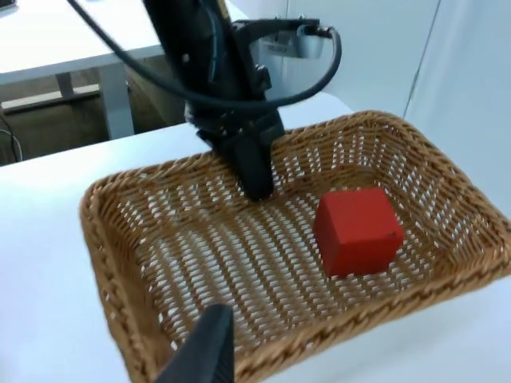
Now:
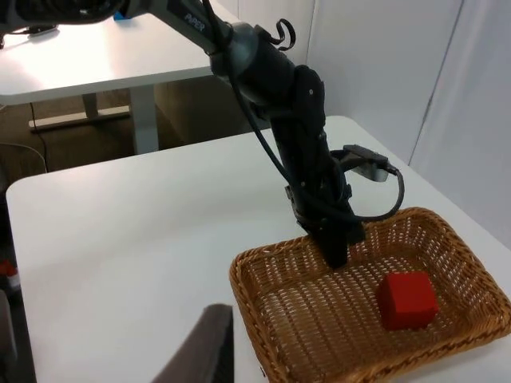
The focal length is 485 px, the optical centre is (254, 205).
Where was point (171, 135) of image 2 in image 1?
[151, 113]
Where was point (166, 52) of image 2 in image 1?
[136, 26]
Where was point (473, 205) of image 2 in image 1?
hidden
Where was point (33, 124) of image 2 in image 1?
[6, 106]
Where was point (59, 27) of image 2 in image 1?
[18, 2]
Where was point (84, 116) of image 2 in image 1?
[59, 95]
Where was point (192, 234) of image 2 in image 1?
hidden
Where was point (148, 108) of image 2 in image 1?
[120, 88]
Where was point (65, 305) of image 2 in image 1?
[21, 314]
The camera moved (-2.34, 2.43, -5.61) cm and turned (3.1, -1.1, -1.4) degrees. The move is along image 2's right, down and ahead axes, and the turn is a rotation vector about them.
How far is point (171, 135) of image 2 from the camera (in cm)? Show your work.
Match in image 1: (151, 113)
Lens distortion: small
Corrected for the turn = (151, 113) rotated by (-3.1, 1.1, 1.4) degrees = (163, 138)
Shift in x = 163 - 171 = -8 px, too small to triangulate
Depth by eye ≈ 229.9 cm
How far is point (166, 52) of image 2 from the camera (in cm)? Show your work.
Match in image 1: (136, 26)
Lens distortion: small
Corrected for the turn = (136, 26) rotated by (-3.1, 1.1, 1.4) degrees = (152, 53)
Shift in x = 152 - 166 = -14 px
Pixels from centre = 152 - 254 = -102 px
Depth = (focal length · move right - pixels from centre · move ahead) / shift = (485 · (-2.34) - (-102) · (-5.61)) / (-14) = (-1134.9 - 572.22) / (-14) = -1707.12 / (-14) = 121.9 cm
